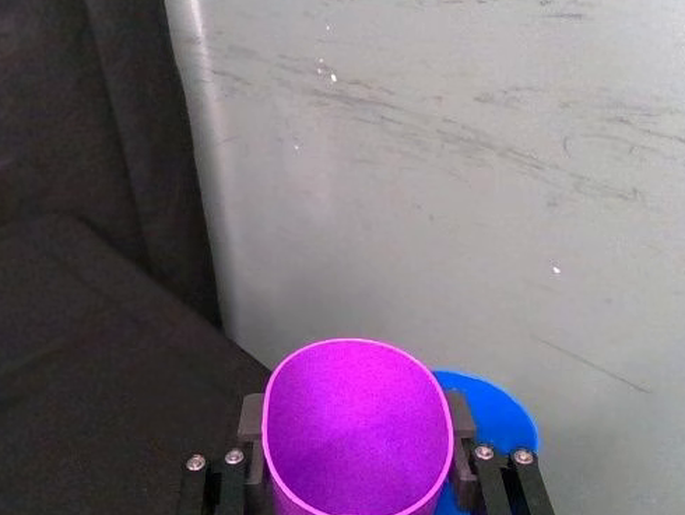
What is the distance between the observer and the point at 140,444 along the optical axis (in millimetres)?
431

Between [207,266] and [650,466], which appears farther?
[207,266]

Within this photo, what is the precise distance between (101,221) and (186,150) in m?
0.177

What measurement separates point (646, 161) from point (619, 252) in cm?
8.7

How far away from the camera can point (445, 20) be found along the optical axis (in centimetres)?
53.4

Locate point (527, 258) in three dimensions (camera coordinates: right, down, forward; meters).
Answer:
(0.189, 0.000, 0.574)

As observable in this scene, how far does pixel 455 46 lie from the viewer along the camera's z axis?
538mm

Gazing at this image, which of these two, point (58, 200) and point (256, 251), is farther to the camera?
point (256, 251)

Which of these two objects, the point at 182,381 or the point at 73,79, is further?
the point at 73,79

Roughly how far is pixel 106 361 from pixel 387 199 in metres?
0.375

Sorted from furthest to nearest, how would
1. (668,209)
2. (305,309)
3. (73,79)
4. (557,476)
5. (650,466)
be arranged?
(305,309), (73,79), (557,476), (650,466), (668,209)

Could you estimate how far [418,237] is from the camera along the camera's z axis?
67.9cm

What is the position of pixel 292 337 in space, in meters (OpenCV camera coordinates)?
(-0.093, 0.149, 1.028)

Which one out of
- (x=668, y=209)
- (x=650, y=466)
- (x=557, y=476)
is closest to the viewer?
(x=668, y=209)

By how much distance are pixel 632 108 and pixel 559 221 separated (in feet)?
0.408

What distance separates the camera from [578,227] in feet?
1.705

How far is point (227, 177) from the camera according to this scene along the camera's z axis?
0.978 meters

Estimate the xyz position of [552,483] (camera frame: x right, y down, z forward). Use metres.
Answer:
(0.249, 0.268, 0.675)

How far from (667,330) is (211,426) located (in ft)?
1.314

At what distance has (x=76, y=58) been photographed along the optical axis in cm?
71.7

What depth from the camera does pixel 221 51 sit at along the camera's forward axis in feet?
2.751

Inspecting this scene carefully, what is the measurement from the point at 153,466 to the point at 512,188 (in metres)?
0.411

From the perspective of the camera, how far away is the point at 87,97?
748 mm
